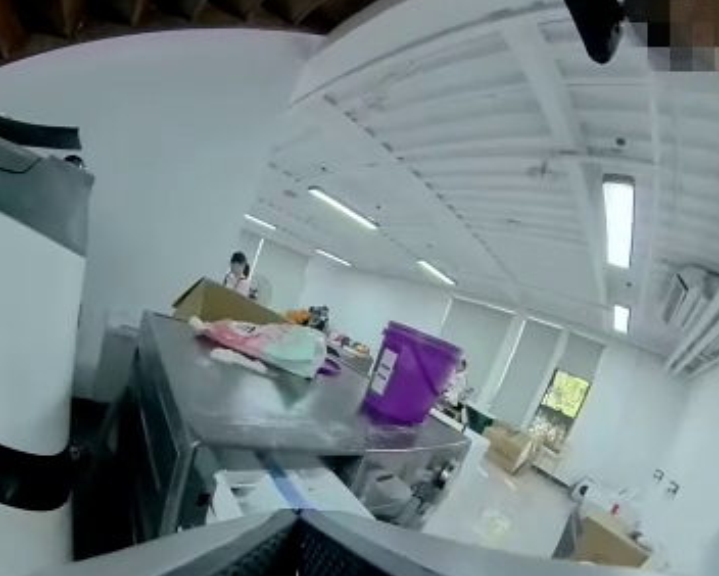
Between the white ceiling located at <456, 99> and the spot at <197, 421>, the one that comes first in depth is the spot at <197, 421>.
The spot at <544, 125> appears at a camera distance of 1.90 m.
From the viewpoint of this photo, the spot at <45, 289> is 0.23 m away.
In camera coordinates, the spot at <421, 115> has a depth of 2.32 m.
The distance separating the white ceiling located at <456, 99> and the spot at <180, 117> is roughly 1.71 m.
Relative to the camera, the spot at <180, 117> sits at a depth of 1.28 m.
In this photo, of the spot at <489, 289> and the spot at <195, 270>, the more distant one is the spot at <489, 289>.
